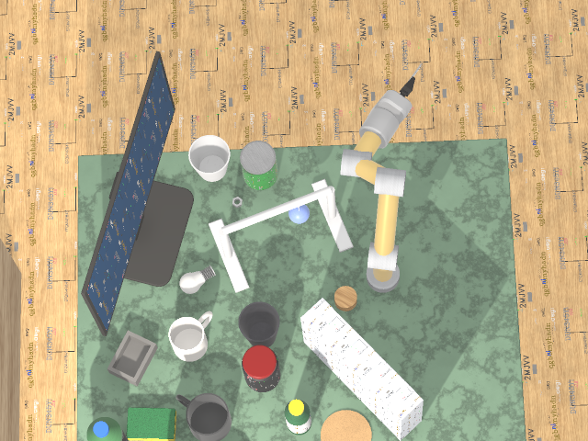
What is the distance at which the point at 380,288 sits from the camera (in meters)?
4.164

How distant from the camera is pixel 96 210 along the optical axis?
14.023 feet

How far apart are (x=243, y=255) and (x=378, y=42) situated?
1263mm

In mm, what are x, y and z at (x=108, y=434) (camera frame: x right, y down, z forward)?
(-362, 417, 3974)

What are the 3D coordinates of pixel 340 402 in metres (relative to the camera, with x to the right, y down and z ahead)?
(0.094, 0.370, 4.127)

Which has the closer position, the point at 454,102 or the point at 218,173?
the point at 218,173

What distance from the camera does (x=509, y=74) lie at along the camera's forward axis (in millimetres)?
5282

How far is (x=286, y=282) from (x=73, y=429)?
1061 mm

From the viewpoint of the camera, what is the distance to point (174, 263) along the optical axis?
422.2cm

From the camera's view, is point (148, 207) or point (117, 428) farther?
point (148, 207)

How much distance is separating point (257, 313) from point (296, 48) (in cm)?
135.6

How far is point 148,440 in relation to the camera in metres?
4.114

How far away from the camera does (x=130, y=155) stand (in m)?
3.924

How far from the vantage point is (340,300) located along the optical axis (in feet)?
13.664

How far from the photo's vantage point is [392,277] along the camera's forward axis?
4.167 metres

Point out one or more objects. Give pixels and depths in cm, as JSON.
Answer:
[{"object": "bulb", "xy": [196, 279], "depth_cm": 417.8}]

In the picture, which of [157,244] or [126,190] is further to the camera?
[157,244]

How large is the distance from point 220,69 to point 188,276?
1250 mm
